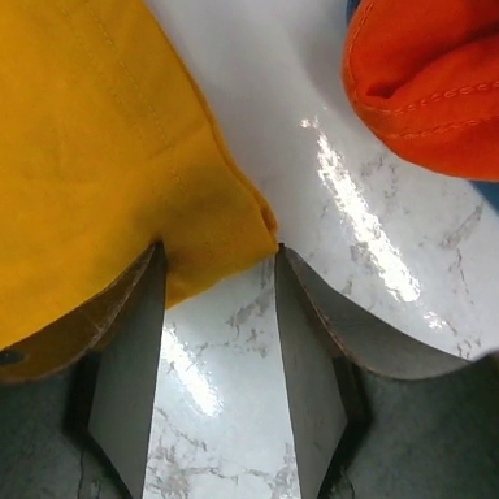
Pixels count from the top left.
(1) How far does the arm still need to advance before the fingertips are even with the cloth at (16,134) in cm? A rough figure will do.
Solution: About 3 cm
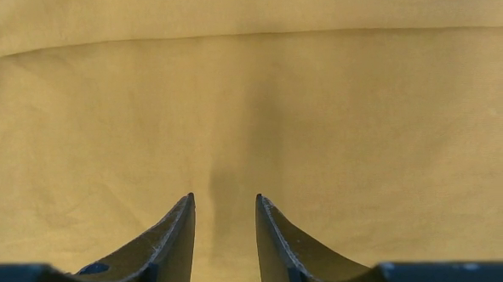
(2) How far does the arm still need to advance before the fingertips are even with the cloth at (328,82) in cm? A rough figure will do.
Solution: About 5 cm
